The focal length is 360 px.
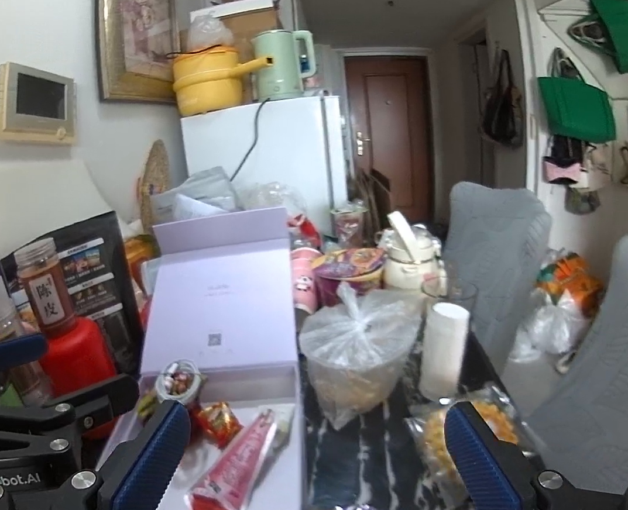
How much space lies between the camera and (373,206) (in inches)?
46.24

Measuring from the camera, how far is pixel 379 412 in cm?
42.5

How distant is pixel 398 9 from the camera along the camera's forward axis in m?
2.200

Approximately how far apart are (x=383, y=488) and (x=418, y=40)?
3808 millimetres

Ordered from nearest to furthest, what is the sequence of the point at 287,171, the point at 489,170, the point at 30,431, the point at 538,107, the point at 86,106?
the point at 30,431 < the point at 86,106 < the point at 287,171 < the point at 538,107 < the point at 489,170

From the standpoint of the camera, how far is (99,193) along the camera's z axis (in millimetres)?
711

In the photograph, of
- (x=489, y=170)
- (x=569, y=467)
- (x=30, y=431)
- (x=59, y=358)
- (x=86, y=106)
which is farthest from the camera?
(x=489, y=170)

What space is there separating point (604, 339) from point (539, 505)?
0.605 meters

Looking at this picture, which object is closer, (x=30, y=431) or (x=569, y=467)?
(x=30, y=431)

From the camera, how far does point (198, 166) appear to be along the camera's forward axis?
1130 mm

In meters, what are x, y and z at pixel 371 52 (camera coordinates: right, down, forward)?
(0.613, -2.235, 3.465)

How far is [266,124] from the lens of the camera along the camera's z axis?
107.7 cm

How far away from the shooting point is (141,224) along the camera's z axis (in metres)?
0.709

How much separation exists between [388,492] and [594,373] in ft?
1.429

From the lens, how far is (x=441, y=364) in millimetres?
410

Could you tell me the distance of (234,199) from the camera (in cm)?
71.3

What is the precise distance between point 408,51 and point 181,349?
13.068 feet

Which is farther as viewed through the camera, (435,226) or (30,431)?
(435,226)

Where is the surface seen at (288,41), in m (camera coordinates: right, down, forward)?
(-0.082, -0.706, 1.032)

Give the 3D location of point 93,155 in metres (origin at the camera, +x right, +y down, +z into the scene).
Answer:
(-0.532, -0.260, 0.739)

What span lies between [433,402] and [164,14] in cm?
137.1

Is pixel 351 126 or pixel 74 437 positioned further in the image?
pixel 351 126

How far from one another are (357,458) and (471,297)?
27.0cm
